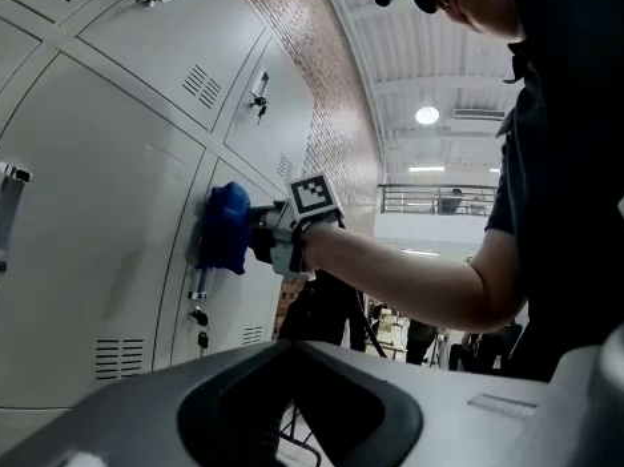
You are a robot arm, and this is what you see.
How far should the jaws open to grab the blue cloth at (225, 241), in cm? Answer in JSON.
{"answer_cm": 7.8}

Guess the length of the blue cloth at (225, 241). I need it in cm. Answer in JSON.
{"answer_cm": 14.0}

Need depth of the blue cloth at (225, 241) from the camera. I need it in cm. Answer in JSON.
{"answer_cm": 31.3}

